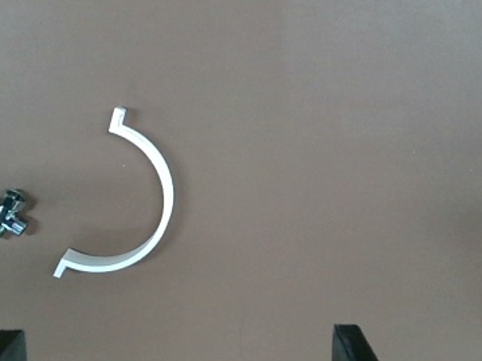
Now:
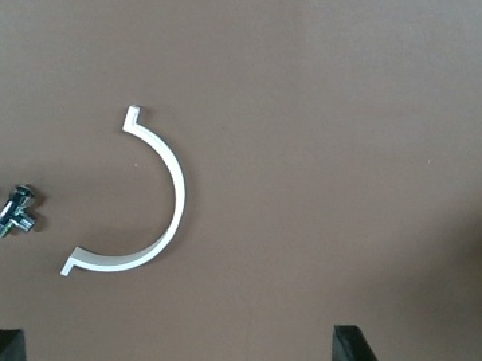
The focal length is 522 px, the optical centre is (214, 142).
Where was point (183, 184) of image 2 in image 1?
[171, 183]
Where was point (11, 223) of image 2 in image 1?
[3, 227]
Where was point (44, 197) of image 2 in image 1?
[35, 201]
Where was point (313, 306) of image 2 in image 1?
[305, 300]
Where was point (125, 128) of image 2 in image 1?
[111, 129]
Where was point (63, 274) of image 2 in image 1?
[56, 276]
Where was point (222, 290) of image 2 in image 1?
[214, 287]
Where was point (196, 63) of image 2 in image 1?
[179, 63]
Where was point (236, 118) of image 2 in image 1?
[221, 116]
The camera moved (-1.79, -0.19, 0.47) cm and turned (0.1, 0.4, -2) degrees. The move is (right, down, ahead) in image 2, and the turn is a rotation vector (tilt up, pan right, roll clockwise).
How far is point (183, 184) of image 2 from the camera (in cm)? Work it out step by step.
Same point in image 1: (171, 183)
Lens distortion: small
Without the rotation = (171, 183) rotated by (-0.1, -0.4, 2) degrees = (166, 182)
Disparity in x = 166 - 183 = -17 px
Pixels from centre = 166 - 214 = -48 px
Depth = (focal length × move right - pixels from centre × move ahead) / disparity = (522 × (-1.79) - (-48) × 0.47) / (-17) = (-934.38 - (-22.56)) / (-17) = -911.82 / (-17) = 53.6 cm
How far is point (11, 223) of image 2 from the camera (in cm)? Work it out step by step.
Same point in image 1: (3, 227)
Lens distortion: small
Without the rotation = (3, 227) rotated by (-0.1, -0.4, 2) degrees = (-4, 221)
Disparity in x = -4 - 11 = -15 px
Pixels from centre = -4 - 214 = -218 px
Depth = (focal length × move right - pixels from centre × move ahead) / disparity = (522 × (-1.79) - (-218) × 0.47) / (-15) = (-934.38 - (-102.46)) / (-15) = -831.92 / (-15) = 55.5 cm
